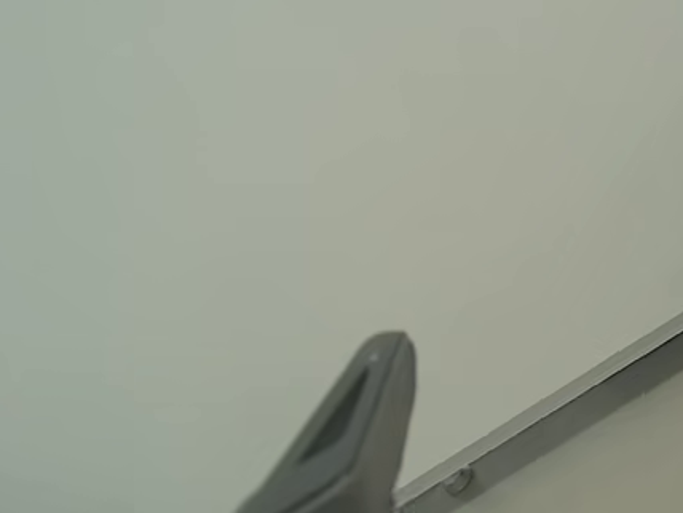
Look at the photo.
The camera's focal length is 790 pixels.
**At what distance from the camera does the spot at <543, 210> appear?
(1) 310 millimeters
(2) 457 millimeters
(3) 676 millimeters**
3

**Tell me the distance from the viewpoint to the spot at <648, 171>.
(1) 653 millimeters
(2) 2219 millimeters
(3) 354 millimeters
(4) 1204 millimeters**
1

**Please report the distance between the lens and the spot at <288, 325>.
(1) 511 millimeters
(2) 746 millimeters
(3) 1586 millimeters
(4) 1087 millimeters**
2

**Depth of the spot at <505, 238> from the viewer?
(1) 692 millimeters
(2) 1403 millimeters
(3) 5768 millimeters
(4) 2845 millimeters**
1

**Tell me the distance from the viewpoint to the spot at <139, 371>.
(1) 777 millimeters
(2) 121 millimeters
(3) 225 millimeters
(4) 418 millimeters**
1

